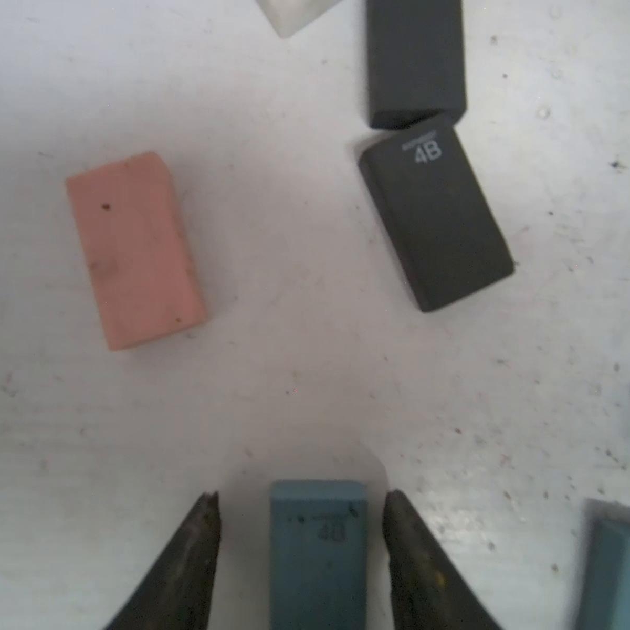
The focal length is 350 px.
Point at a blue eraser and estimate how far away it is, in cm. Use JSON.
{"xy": [316, 510], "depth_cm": 8.6}
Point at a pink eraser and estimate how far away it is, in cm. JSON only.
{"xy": [148, 296], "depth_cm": 8.9}
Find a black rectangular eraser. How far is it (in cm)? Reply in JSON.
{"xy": [439, 221], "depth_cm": 9.1}
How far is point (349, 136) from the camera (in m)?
0.100
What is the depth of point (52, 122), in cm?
10.0
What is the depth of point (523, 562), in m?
0.095
